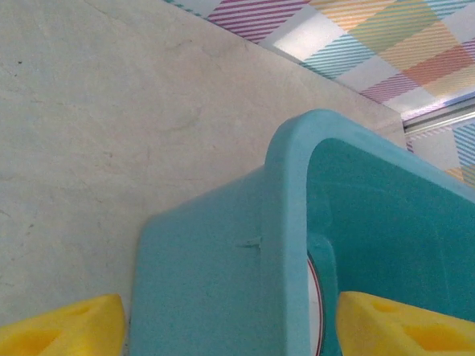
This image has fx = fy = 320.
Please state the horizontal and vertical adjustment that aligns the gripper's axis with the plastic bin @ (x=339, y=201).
10.1 cm to the right, 6.1 cm down
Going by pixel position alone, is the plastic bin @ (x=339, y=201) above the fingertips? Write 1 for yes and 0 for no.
1
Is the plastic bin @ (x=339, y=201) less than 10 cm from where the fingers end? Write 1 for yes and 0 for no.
0
